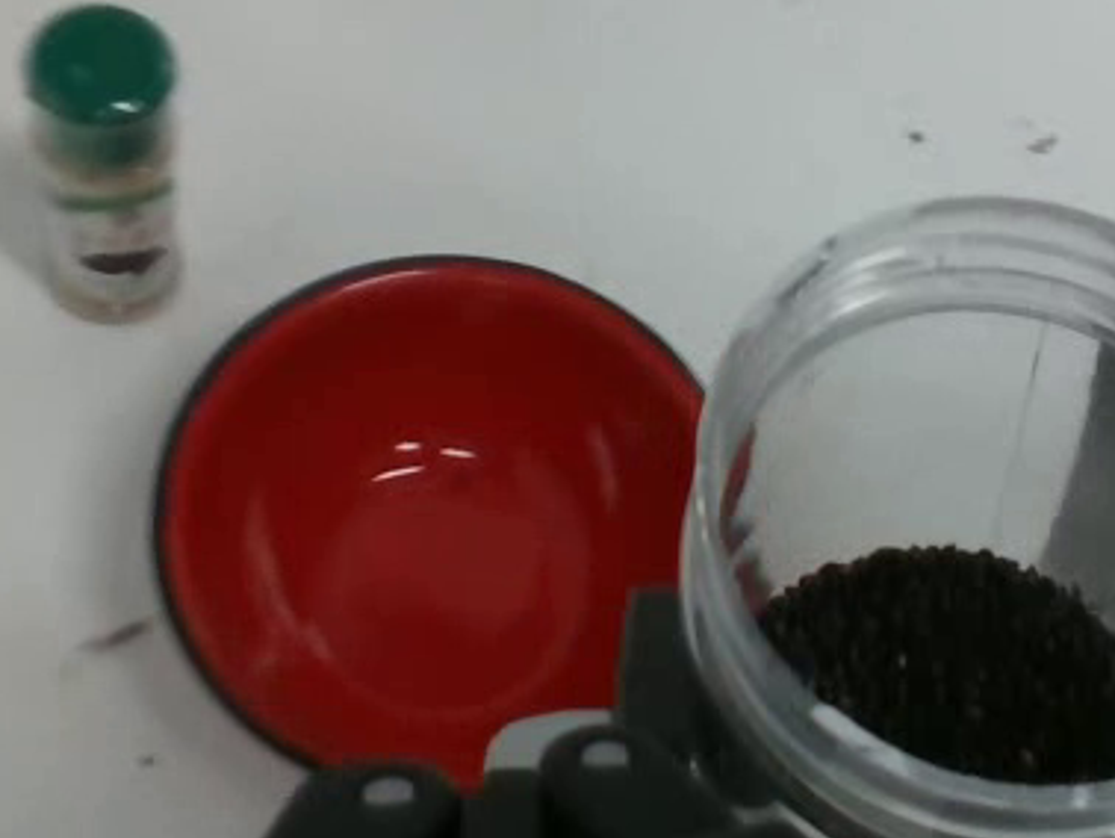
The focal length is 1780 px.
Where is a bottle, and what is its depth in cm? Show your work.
Pixel: (104, 160)
Edge pixels: (32, 164), (171, 160)
Span in the image = sqrt((171 - 32)**2 + (164 - 160)**2) = 139 px
Real span ~ 3.5 cm
Depth = focal length * real span / span in the image = 1780 * 3.5 / 139 = 44.8 cm
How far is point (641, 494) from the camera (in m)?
0.507
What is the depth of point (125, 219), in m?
0.483
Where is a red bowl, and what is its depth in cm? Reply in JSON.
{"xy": [426, 517], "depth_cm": 51.7}
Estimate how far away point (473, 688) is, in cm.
50.0
